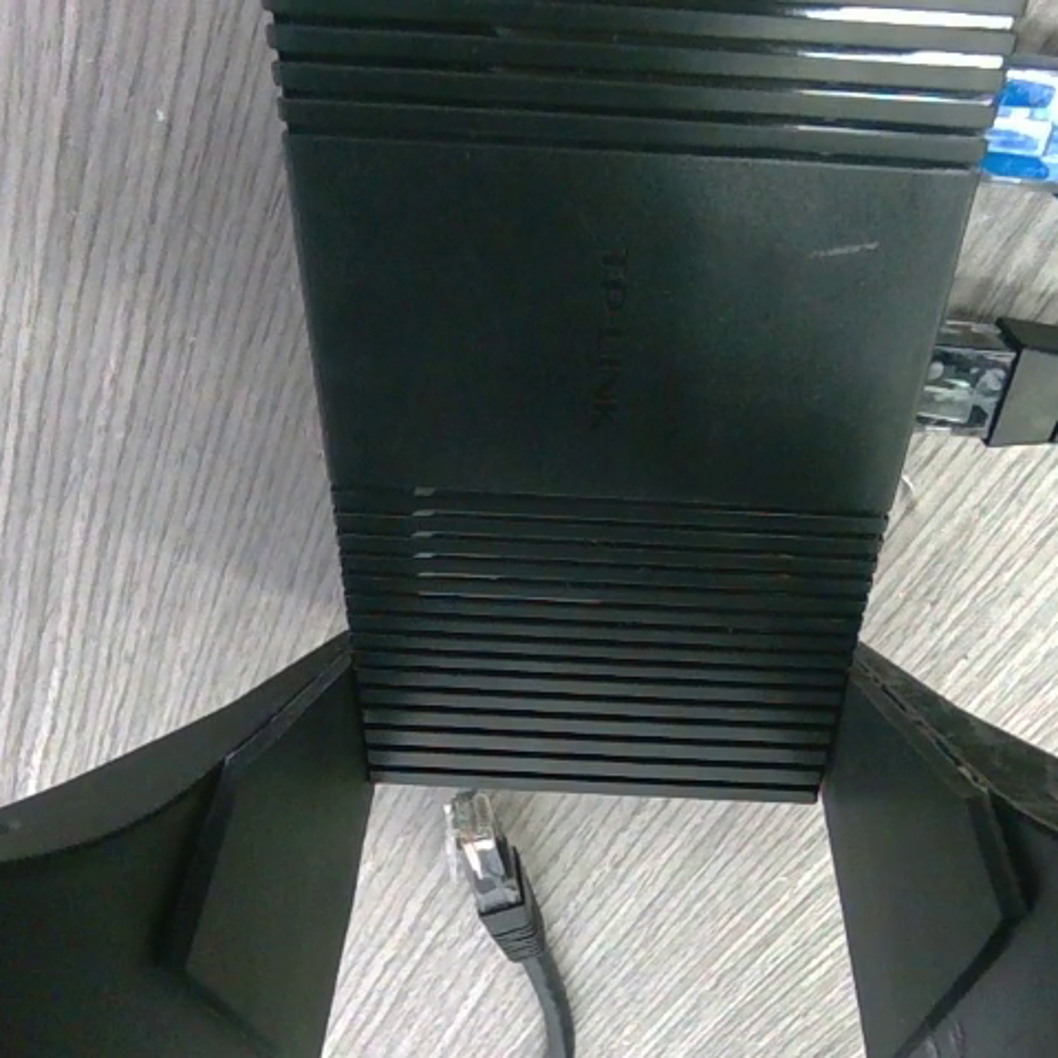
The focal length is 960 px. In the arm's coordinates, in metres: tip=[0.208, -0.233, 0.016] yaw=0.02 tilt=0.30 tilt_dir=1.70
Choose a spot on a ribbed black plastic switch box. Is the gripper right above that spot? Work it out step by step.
Ribbed black plastic switch box: at (613, 375)
Where the gripper would land: (589, 647)
Error right in the picture ≈ 0.005 m
Error up in the picture ≈ 0.056 m
Picture right, in the arm's axes = (cos(yaw), sin(yaw)) = (cos(0.02), sin(0.02)) = (1.000, 0.020)
Picture up, in the arm's axes = (-sin(yaw), cos(yaw)) = (-0.020, 1.000)
Move = error right × picture right + error up × picture up = 0.005 × (1.000, 0.020) + 0.056 × (-0.020, 1.000) = (0.004, 0.056) m
Goal = tip + move = (0.208, -0.233) + (0.004, 0.056) = (0.212, -0.177) m
Distance to move = √(0.004² + 0.056²) = 0.056 m
Lined up (within 0.02 m)? 0.056 ≥ 0.02, so no
